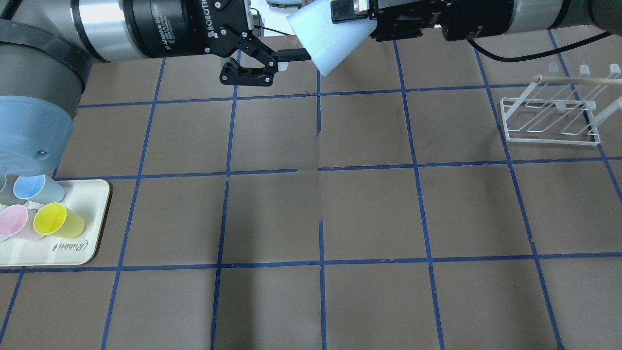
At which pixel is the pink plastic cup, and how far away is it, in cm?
(13, 218), 82.1 cm
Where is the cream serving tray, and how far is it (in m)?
(89, 199), 0.879 m
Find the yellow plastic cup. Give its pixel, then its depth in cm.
(56, 219), 82.7 cm
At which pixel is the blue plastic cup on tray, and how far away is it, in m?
(40, 187), 0.827 m
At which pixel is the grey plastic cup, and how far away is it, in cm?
(8, 197), 83.8 cm
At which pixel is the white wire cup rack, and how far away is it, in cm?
(569, 114), 89.0 cm
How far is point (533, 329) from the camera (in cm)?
70.8
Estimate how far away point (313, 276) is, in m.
0.774
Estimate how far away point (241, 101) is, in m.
0.988
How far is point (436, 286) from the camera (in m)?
0.749
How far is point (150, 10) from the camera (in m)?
0.317
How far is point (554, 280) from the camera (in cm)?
74.3
